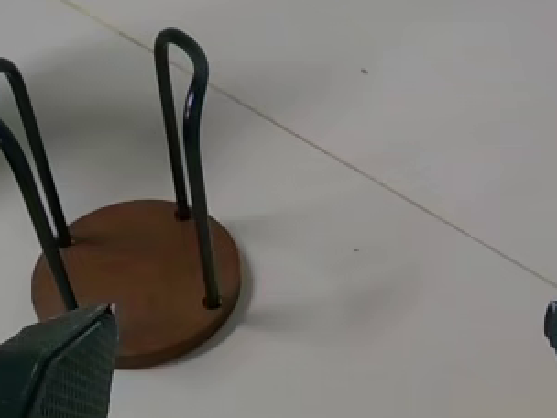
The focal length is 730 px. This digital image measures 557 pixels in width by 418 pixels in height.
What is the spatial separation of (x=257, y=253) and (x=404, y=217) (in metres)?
0.086

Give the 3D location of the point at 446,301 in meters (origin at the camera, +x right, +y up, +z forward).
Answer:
(0.083, -0.046, 0.361)

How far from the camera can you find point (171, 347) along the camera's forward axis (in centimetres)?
33.0

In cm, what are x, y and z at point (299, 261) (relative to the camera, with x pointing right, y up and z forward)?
(1.1, -2.8, 38.2)

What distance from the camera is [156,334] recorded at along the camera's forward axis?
0.334 meters

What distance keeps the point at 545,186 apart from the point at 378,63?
15.6 cm

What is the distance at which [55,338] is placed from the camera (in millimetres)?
82

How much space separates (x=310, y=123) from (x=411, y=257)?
128mm

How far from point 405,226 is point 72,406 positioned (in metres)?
0.335

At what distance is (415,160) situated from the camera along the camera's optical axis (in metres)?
0.443

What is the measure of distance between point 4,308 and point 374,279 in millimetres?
188

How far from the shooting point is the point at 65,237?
375 mm

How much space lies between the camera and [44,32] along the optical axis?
558mm

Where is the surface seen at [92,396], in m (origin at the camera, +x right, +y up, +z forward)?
(-0.023, -0.024, 0.089)

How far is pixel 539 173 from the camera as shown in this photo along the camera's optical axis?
435 millimetres

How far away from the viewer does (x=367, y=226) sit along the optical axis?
0.401m

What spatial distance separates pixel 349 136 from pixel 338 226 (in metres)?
0.081

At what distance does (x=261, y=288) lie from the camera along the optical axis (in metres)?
0.368
